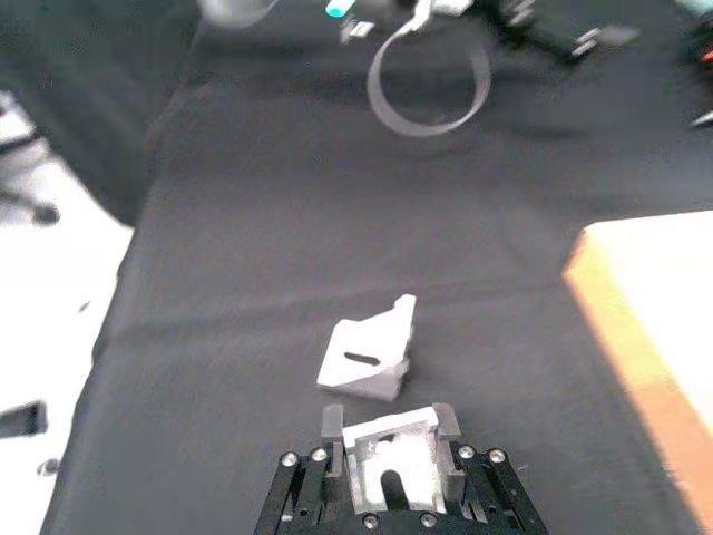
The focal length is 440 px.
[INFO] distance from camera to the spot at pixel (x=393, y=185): 32.6 centimetres
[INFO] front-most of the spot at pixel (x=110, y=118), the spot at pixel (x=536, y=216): the spot at pixel (x=536, y=216)
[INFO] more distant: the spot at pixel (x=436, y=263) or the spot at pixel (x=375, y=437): the spot at pixel (x=436, y=263)
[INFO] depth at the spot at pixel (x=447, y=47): 46.1 centimetres
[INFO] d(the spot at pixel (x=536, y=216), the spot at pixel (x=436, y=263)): 8.5 centimetres
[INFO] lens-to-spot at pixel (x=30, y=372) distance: 96.1 centimetres
